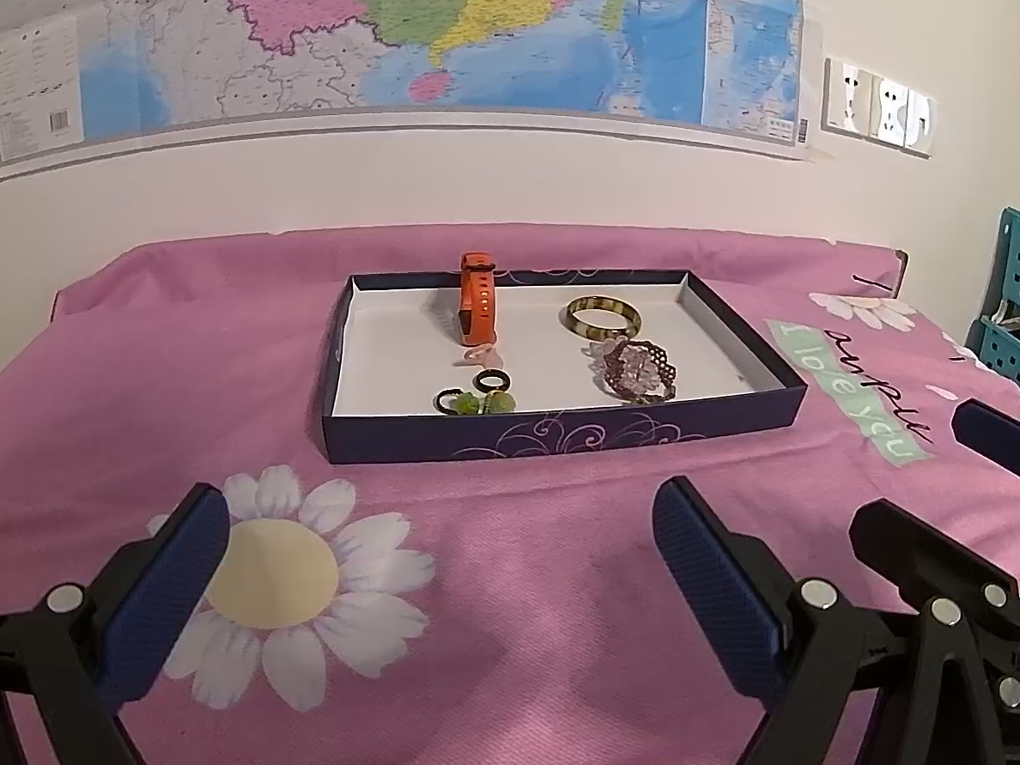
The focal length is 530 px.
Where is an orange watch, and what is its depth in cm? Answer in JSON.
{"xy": [476, 267], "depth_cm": 35.5}
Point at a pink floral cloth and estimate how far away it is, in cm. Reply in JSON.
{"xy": [504, 705], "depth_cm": 15.7}
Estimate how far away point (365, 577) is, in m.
0.210
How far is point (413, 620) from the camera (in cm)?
19.1
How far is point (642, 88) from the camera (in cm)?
44.7
